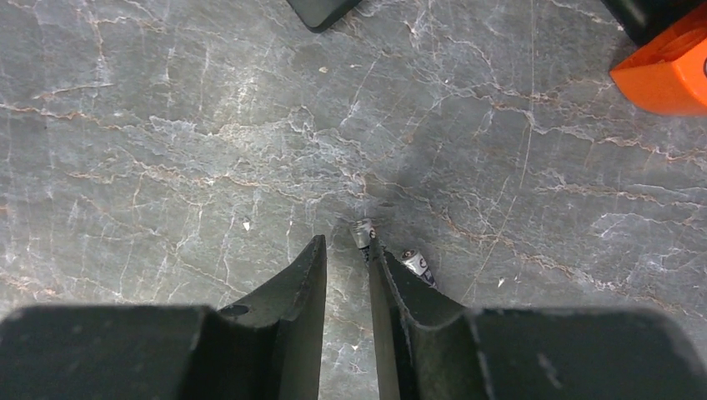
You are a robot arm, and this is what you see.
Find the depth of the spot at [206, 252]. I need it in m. 0.167 m
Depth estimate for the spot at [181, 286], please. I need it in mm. 173 mm
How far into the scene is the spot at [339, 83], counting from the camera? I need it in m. 0.146 m
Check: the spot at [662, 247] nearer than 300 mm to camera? yes
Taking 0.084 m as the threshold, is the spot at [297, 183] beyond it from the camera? yes
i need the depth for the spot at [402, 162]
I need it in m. 0.153 m
